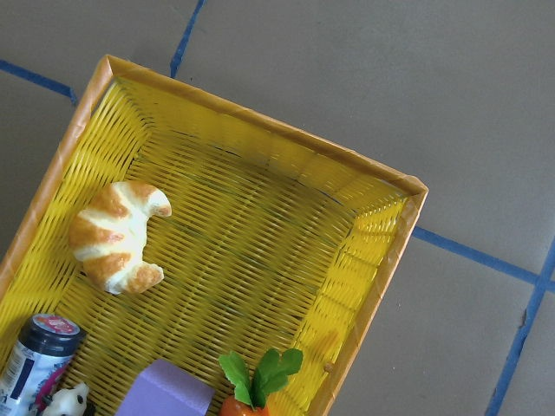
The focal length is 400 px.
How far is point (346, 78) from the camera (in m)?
0.389
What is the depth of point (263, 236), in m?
0.373
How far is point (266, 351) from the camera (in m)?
0.346
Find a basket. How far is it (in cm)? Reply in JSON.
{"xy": [278, 249], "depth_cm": 37.2}
